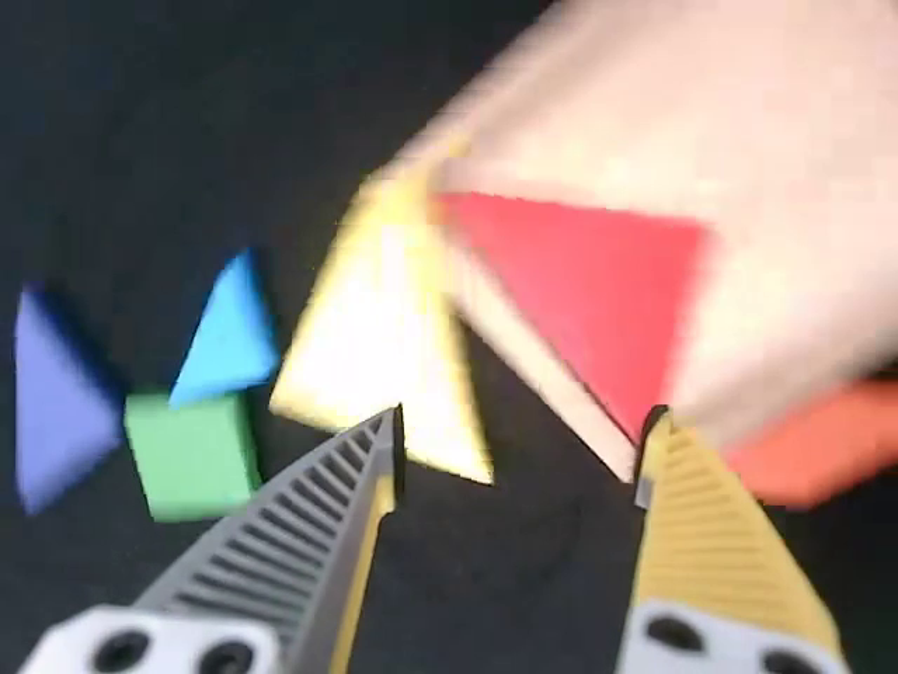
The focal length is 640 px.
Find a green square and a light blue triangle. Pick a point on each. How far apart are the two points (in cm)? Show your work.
Green square: pixel (190, 452), depth ~ 18.9 cm
Light blue triangle: pixel (232, 330), depth ~ 17.8 cm
Offset across the image ~ 3.9 cm
Depth offset = 18.9 - 17.8 = 1.1 cm
Total distance = sqrt(offset across the image**2 + depth offset**2) = sqrt(3.9**2 + 1.1**2) = 4.1 cm
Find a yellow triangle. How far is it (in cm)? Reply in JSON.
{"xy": [380, 353], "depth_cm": 18.0}
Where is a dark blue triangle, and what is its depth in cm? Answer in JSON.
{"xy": [56, 400], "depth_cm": 19.1}
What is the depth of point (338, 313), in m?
0.178
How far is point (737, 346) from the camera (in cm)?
17.0
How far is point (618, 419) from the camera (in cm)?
17.8
